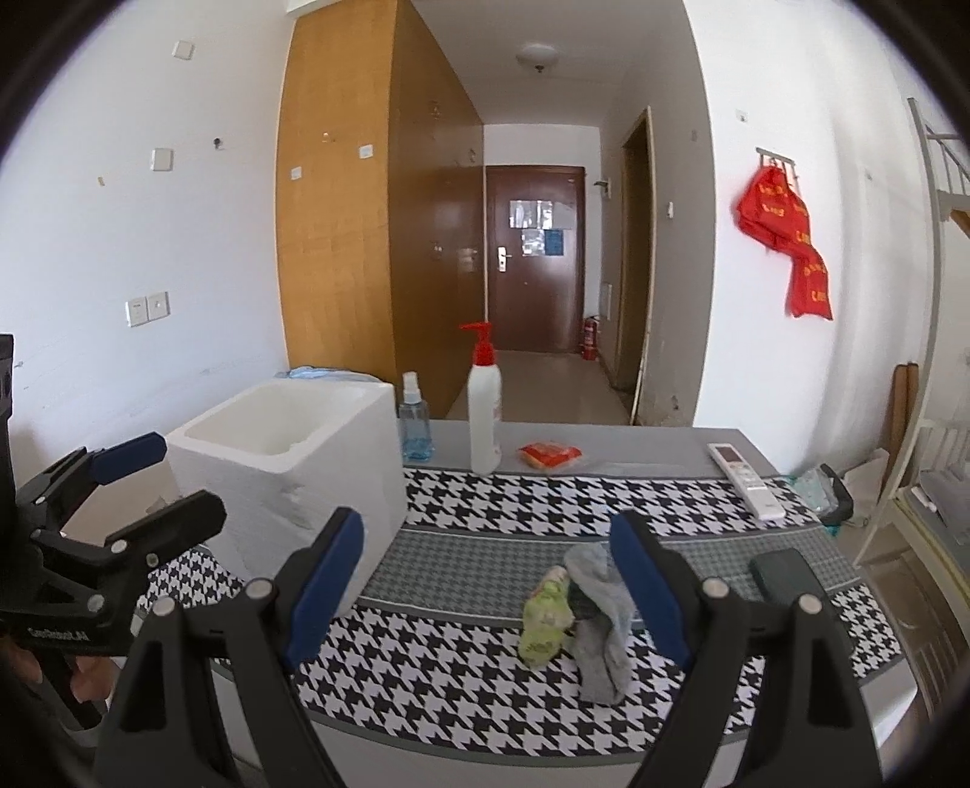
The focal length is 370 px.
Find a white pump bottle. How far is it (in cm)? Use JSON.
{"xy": [484, 407], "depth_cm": 45.7}
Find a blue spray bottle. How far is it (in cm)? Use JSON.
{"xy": [414, 425], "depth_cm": 51.5}
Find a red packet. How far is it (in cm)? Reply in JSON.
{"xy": [549, 456], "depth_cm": 49.2}
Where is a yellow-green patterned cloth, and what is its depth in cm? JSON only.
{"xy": [546, 619], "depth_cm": 24.1}
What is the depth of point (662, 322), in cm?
172.7
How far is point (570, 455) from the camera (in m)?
0.495
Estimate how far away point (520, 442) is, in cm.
57.7
